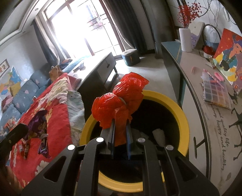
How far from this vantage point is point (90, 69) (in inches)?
36.60

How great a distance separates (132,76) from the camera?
162 millimetres

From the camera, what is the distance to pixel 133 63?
1.537m

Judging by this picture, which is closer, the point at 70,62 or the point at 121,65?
the point at 121,65

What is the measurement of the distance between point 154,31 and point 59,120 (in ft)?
5.309

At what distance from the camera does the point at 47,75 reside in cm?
216.1

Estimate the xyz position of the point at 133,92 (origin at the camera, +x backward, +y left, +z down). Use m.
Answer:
(-0.136, -0.019, -0.011)

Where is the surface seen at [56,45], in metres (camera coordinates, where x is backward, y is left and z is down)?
(-1.824, 1.795, -1.517)

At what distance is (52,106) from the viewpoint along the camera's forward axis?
0.282 m

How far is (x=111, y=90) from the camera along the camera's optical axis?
1252 mm

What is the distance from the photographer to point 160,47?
1.272 meters

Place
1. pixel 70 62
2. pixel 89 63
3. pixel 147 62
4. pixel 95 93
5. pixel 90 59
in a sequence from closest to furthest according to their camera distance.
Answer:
pixel 95 93, pixel 89 63, pixel 90 59, pixel 147 62, pixel 70 62

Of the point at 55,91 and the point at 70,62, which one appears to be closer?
the point at 55,91

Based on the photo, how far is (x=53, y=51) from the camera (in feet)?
5.903

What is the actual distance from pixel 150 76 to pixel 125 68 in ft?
1.868

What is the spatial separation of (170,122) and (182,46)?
2.189 feet

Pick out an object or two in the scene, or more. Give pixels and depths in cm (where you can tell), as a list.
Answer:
- bin [183,119]: 16.3 cm
- crumpled red plastic bag [121,99]: 12.8 cm
- colourful painting [229,60]
- low cabinet [211,120]
- clear bead organiser box [216,92]

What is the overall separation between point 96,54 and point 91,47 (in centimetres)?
23.8
